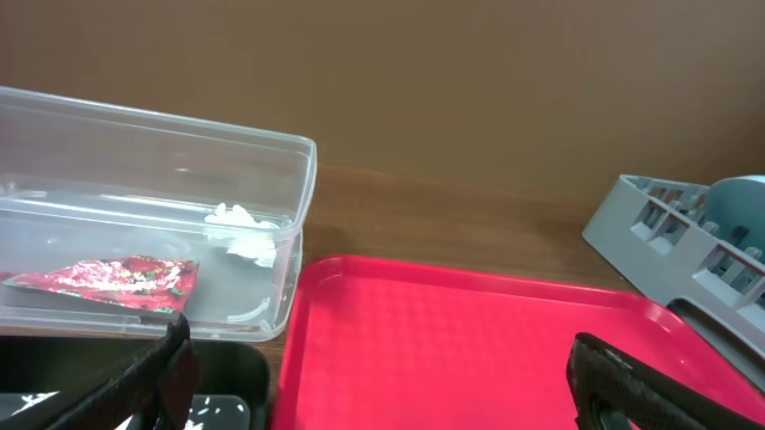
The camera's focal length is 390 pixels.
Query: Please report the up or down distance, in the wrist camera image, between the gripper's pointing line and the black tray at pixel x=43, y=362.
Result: 10.3 centimetres down
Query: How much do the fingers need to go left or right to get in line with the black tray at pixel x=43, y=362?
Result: 19.7 centimetres left
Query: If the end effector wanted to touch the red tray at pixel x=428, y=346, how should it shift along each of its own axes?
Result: 3.8 centimetres right / 17.0 centimetres down / 17.3 centimetres forward
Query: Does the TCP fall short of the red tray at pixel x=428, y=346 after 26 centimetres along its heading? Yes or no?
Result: no
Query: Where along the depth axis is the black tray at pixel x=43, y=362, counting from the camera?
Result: 22.4 centimetres
